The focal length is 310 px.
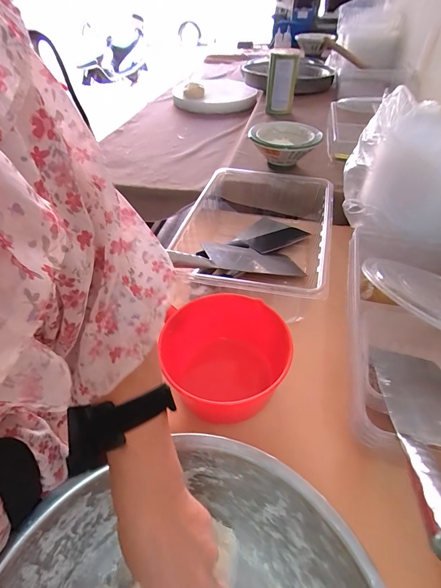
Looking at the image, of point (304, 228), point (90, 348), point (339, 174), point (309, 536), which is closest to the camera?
point (90, 348)

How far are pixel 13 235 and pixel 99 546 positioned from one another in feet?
1.214

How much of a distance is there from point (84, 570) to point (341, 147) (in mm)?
999

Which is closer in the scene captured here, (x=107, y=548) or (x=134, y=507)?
(x=134, y=507)

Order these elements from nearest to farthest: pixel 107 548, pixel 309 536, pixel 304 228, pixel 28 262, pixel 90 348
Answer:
pixel 28 262 < pixel 90 348 < pixel 309 536 < pixel 107 548 < pixel 304 228

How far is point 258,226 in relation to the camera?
774 mm

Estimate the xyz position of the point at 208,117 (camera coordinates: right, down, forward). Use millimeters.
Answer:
(-54, -820, 1454)

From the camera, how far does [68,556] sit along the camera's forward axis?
0.314 meters

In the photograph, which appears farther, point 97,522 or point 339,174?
point 339,174

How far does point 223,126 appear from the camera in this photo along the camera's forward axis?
135.6 centimetres

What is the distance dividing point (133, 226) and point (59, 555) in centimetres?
32.6

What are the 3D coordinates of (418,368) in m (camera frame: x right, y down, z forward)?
(0.287, 0.108, 0.455)

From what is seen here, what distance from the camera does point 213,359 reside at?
0.546 m

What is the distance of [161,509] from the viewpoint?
0.796 ft

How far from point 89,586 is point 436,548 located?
1.073ft

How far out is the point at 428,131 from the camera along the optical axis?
24.67 inches

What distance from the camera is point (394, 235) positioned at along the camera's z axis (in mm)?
557

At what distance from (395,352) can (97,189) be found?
1.630 feet

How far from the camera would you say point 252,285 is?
0.479 metres

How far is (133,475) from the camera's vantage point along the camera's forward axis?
0.787ft

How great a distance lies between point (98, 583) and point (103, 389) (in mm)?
259

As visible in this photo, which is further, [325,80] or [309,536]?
[325,80]

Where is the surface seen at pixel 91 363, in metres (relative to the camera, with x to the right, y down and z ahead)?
(-0.090, 0.049, 0.219)
